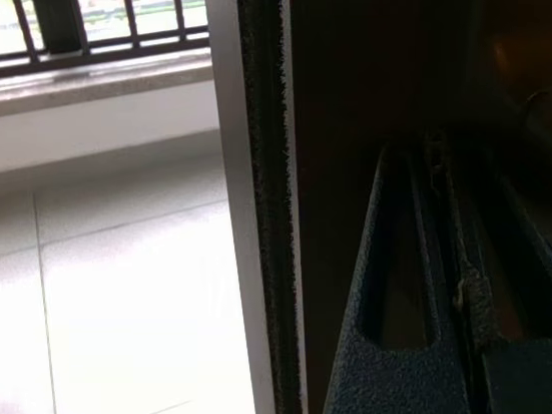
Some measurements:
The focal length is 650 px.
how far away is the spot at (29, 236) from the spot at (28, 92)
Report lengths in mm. Roughly 344 mm.
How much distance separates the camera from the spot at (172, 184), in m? Close to 1.783 m.
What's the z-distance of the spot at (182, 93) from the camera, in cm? About 176.2 cm.
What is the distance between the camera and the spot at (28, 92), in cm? 165.4 cm, roughly.
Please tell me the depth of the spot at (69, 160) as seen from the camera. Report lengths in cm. Close to 179.7 cm.
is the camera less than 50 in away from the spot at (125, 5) no
